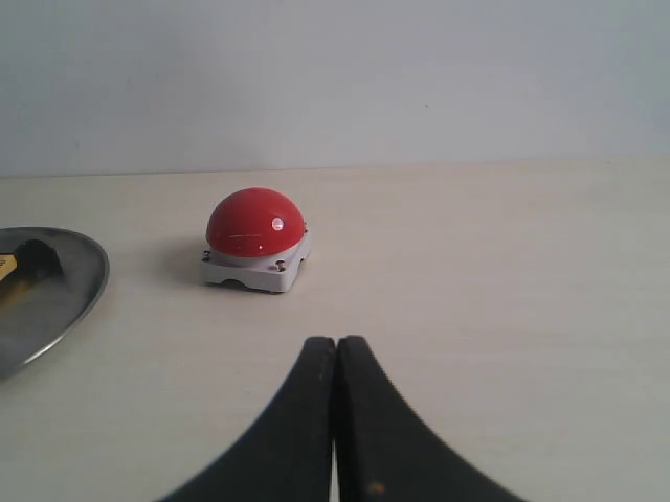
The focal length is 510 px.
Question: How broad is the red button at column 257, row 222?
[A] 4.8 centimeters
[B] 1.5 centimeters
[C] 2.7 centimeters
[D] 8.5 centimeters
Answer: [D]

